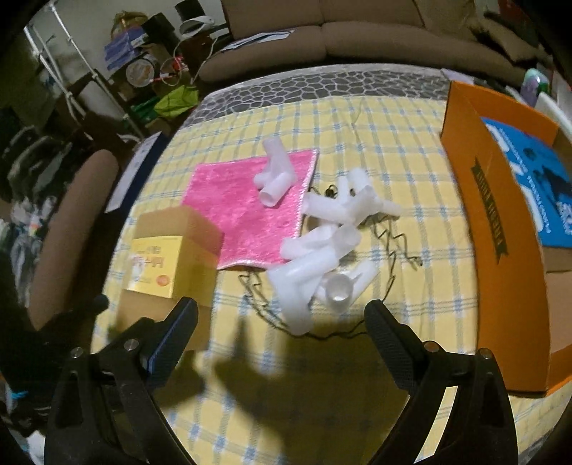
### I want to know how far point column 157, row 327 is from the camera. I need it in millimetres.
Approximately 83 mm.

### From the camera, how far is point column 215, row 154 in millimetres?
Approximately 312 mm.

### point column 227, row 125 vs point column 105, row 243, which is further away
Point column 105, row 243.

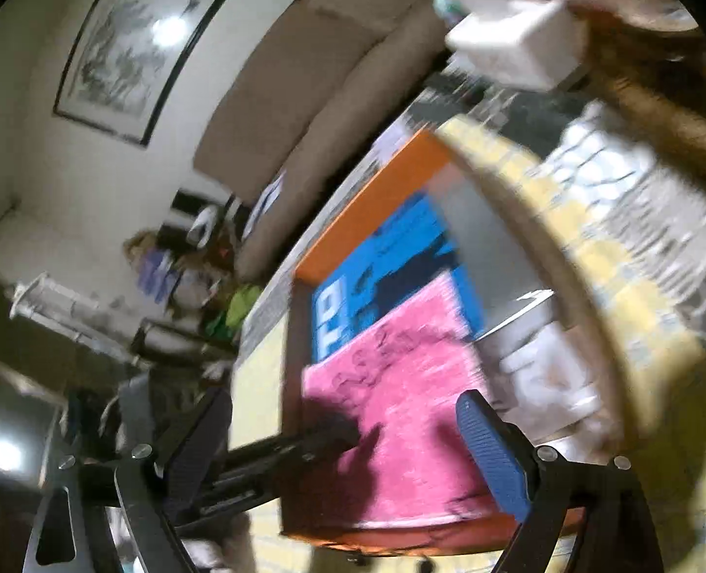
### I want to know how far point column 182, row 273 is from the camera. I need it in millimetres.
Approximately 1719 mm.

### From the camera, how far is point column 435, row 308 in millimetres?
Approximately 205 mm.

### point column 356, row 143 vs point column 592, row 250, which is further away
Point column 356, row 143.

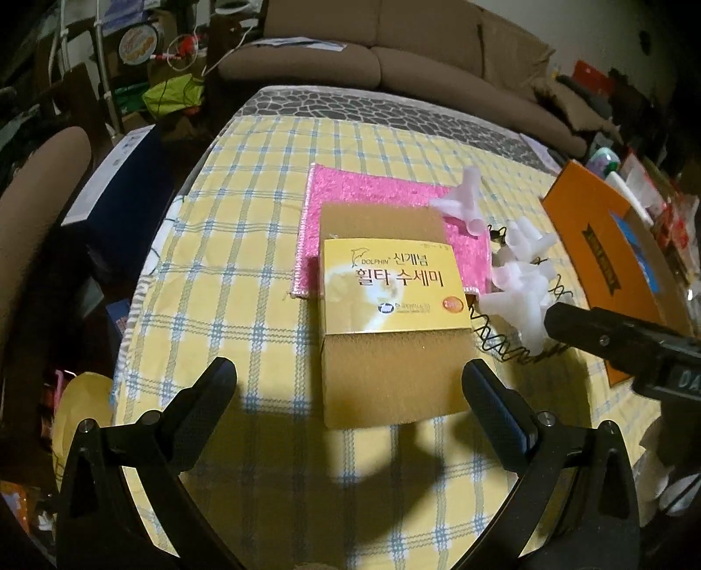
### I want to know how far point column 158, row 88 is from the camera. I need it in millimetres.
Approximately 676 mm.

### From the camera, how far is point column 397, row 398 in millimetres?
Approximately 106 mm.

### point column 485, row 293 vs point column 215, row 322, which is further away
Point column 485, row 293.

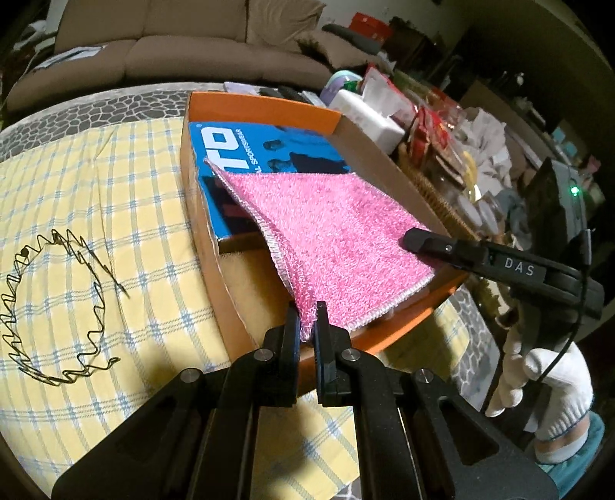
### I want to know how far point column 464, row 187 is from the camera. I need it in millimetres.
Approximately 396 mm.

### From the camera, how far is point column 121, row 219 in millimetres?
Approximately 187 mm.

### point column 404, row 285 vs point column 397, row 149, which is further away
Point column 397, row 149.

